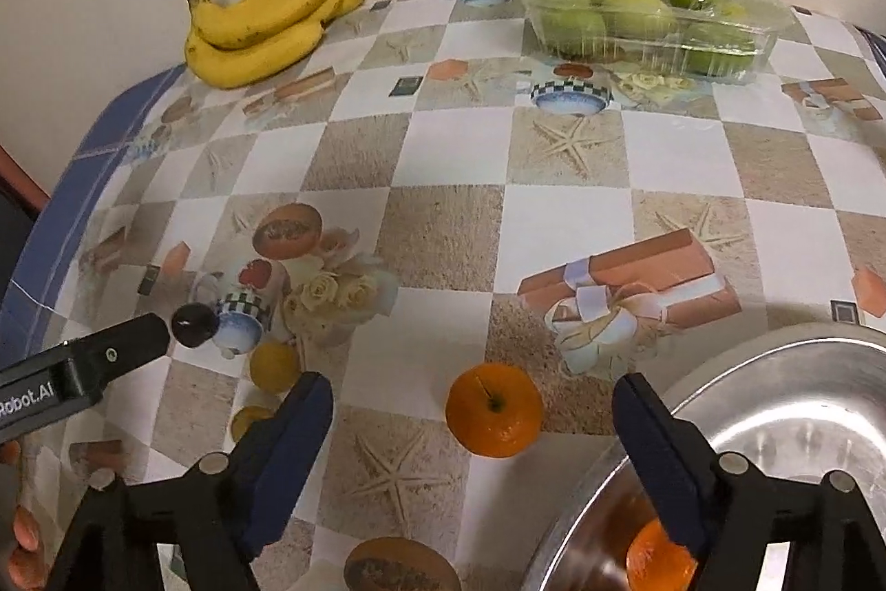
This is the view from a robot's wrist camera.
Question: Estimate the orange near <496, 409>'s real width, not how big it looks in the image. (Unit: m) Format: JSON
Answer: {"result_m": 0.036}

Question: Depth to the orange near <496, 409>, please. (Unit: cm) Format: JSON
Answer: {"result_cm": 14.4}

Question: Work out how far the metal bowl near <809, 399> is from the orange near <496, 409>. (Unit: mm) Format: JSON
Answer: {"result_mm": 140}

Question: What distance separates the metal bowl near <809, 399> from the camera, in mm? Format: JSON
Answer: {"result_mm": 134}

